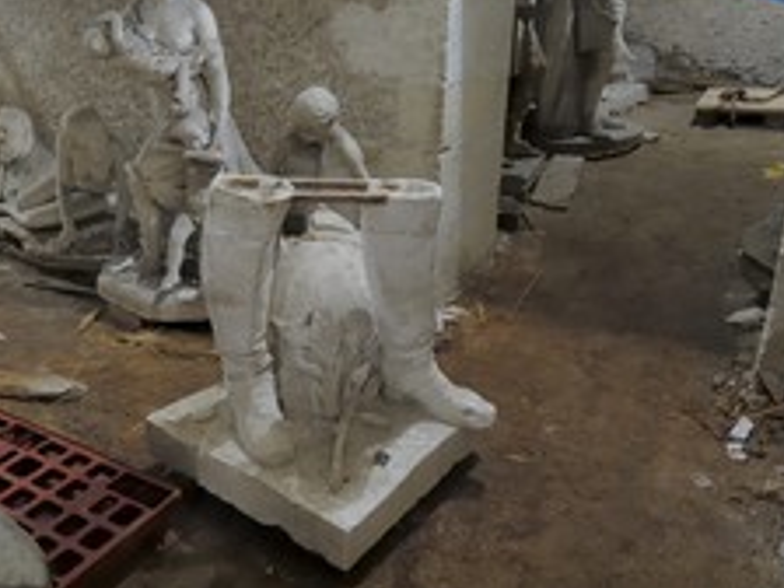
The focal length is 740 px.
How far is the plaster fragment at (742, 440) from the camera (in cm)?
225.1
